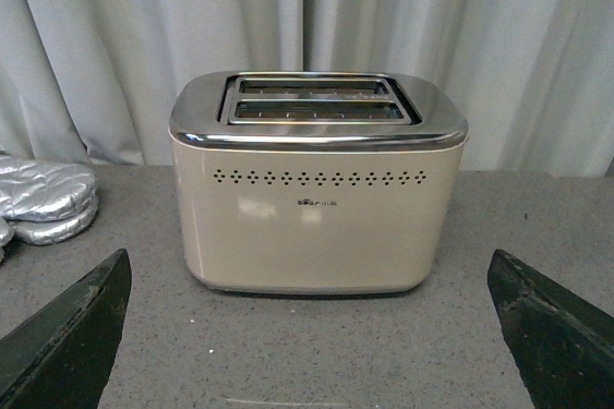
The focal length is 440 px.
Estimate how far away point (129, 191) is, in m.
0.580
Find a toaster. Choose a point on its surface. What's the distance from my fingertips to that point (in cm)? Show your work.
Where the fingertips would meet: pixel (299, 260), depth ≈ 10.0 cm
Toaster: pixel (314, 177), depth ≈ 34.2 cm
Ahead = object depth − fingertip depth = 34.2 − 10.0 = 24.2 cm
Right of the fingertips ≈ 3.1 cm
Down from the fingertips ≈ -1.2 cm
Total distance = √(ahead² + right² + down²) = √(24.2² + 3.1² + (-1.2)²) = 24.4 cm
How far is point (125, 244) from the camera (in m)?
0.494
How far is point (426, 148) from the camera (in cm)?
33.6
